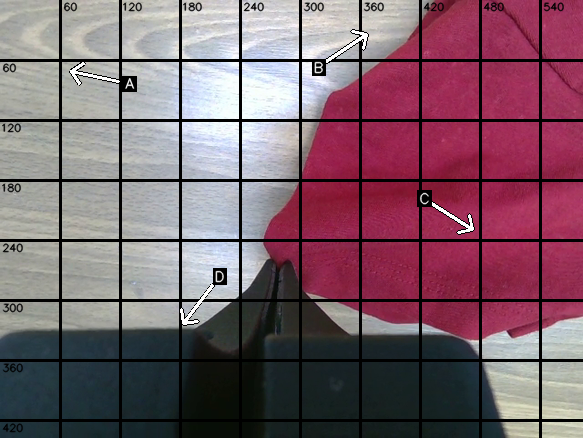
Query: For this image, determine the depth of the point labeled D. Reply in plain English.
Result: The camera is 0.208 m from the point labeled D.
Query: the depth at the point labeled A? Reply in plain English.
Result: Close to 0.176 m.
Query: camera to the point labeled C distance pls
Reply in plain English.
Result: The camera is 0.173 m from the point labeled C.
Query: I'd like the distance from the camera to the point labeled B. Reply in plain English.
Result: Roughly 0.168 m from the viewpoint.
